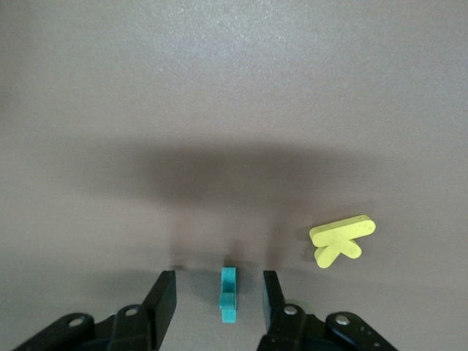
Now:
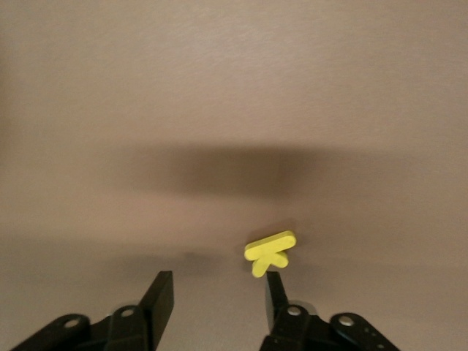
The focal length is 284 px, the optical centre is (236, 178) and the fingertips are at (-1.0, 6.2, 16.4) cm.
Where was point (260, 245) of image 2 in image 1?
[331, 230]
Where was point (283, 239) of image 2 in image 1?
[360, 224]
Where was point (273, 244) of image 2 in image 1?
[349, 229]
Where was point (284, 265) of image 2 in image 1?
[357, 255]
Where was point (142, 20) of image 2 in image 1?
out of view
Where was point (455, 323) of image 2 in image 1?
out of view
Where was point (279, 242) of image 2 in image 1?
[356, 227]
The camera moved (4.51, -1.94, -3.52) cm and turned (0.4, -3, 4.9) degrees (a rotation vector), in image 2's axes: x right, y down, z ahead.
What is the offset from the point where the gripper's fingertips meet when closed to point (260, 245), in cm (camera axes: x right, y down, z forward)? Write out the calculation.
In image 1: (331, 230)
Lens distortion: small
Corrected for the turn = (331, 230) rotated by (-0.4, 3, -4.9) degrees = (352, 224)
Disparity in x = 352 - 260 = 92 px
Pixels from centre = 352 - 236 = 116 px
Depth = (focal length · move right - pixels from centre · move ahead) / disparity = (284 · 4.51 - 116 · (-3.52)) / 92 = (1280.84 - (-408.32)) / 92 = 1689.16 / 92 = 18.4 cm
Right of the camera = (x - centre x) · depth / focal length = (260 - 236) · 18.4 / 284 = 1.6 cm
Down from the camera = (y - centre y) · depth / focal length = (245 - 178) · 18.4 / 284 = 4.3 cm
From the fingertips = (right, down, depth) - fingertips = (1.6, 4.3, 18.4) - (-1.0, 6.2, 16.4) = (2.6, -1.9, 2.0) cm
Between the fingers? no
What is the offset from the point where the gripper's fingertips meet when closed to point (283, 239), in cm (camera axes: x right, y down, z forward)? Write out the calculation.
In image 1: (360, 224)
Lens distortion: small
Corrected for the turn = (360, 224) rotated by (-0.4, 3, -4.9) degrees = (382, 216)
Disparity in x = 382 - 283 = 99 px
Pixels from centre = 382 - 236 = 146 px
Depth = (focal length · move right - pixels from centre · move ahead) / disparity = (284 · 4.51 - 146 · (-3.52)) / 99 = (1280.84 - (-513.92)) / 99 = 1794.76 / 99 = 18.1 cm
Right of the camera = (x - centre x) · depth / focal length = (283 - 236) · 18.1 / 284 = 3.0 cm
Down from the camera = (y - centre y) · depth / focal length = (239 - 178) · 18.1 / 284 = 3.9 cm
From the fingertips = (right, down, depth) - fingertips = (3.0, 3.9, 18.1) - (-1.0, 6.2, 16.4) = (4.0, -2.3, 1.7) cm
Between the fingers? no
